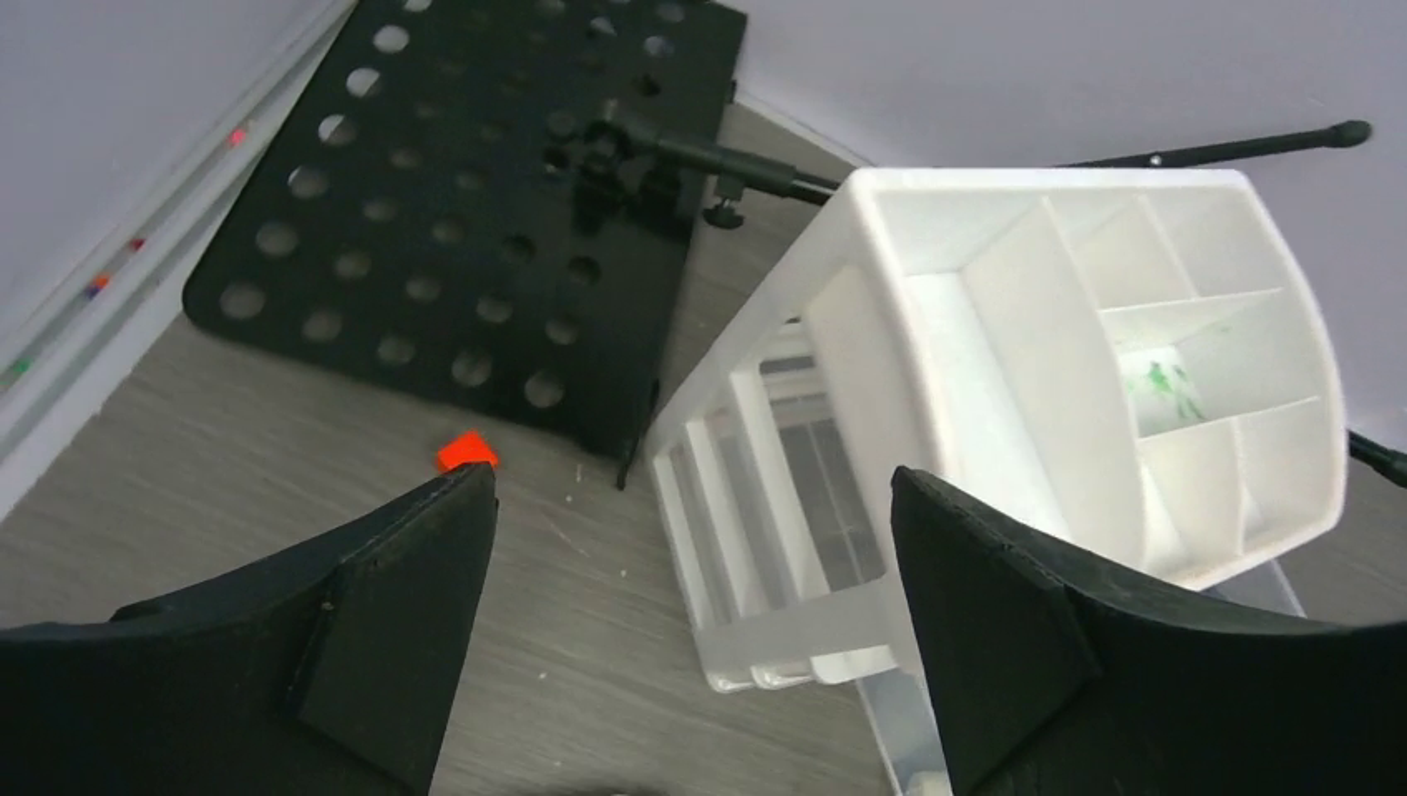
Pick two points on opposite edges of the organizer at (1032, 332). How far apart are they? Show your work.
True size ≈ 33.9 cm
Edges: (657, 484), (1316, 308)
Apparent size = sqrt((1316 - 657)^2 + (484 - 308)^2) = 682 px
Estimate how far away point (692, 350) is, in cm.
50.2
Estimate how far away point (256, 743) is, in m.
0.071
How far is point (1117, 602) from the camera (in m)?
0.076
